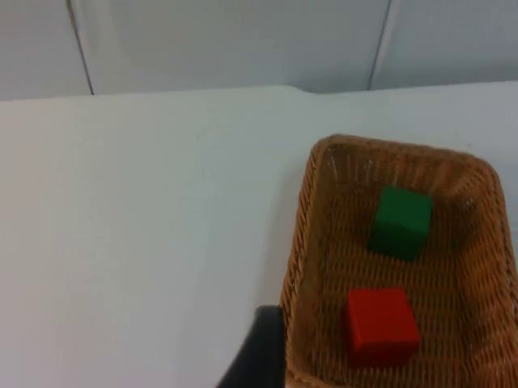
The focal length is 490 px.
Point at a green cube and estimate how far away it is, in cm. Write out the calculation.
Pixel: (403, 213)
Endpoints: (393, 255), (410, 191)
Span in the image = √((410 − 393)² + (255 − 191)²) = 66 px
Real span ≈ 6.6 cm
Depth = focal length × real span ÷ span in the image = 490 × 6.6 ÷ 66 = 49.0 cm
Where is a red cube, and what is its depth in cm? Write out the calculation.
Pixel: (378, 322)
Endpoints: (379, 289), (382, 366)
Span in the image = √((382 − 379)² + (366 − 289)²) = 77 px
Real span ≈ 6.6 cm
Depth = focal length × real span ÷ span in the image = 490 × 6.6 ÷ 77 = 42.0 cm
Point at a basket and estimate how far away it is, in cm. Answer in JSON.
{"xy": [461, 288], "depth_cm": 48.3}
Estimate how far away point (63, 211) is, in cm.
54.3
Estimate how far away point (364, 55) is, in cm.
70.7
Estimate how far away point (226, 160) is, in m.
0.61
